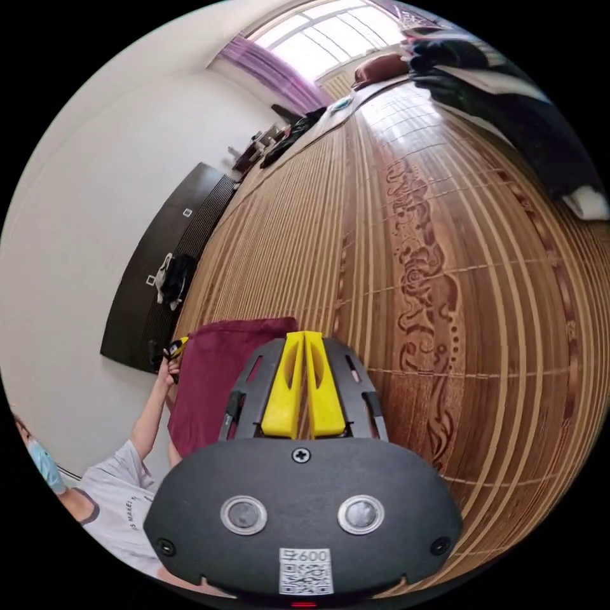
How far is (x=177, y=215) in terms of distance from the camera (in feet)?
4.473

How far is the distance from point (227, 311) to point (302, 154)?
0.606m

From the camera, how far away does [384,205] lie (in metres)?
0.172

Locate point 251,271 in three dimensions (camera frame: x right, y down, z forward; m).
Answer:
(-0.119, -0.093, 0.392)

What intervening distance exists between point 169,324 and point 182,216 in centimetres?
107.0

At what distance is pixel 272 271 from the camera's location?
0.321 m

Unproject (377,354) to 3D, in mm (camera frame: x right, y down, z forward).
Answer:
(59, 33, 132)

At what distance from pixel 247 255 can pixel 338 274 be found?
1.094ft

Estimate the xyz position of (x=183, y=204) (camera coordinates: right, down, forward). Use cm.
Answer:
(-123.9, -110.9, 139.1)

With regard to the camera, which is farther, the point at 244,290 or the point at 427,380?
the point at 244,290

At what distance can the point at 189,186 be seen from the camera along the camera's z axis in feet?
4.630

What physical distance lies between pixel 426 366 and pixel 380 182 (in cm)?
22.5

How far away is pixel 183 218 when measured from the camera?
4.622ft

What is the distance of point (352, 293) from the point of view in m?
0.173

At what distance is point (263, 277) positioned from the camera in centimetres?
33.9

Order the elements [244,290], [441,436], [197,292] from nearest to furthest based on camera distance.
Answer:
[441,436], [244,290], [197,292]

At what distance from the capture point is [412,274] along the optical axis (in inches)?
5.07

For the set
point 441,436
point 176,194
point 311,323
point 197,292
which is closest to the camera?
point 441,436

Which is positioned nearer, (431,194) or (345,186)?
(431,194)

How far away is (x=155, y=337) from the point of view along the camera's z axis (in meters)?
1.244

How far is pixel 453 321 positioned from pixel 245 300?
1.139 feet

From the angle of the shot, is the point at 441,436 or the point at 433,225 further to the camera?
the point at 433,225

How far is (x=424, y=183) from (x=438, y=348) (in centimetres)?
16.9
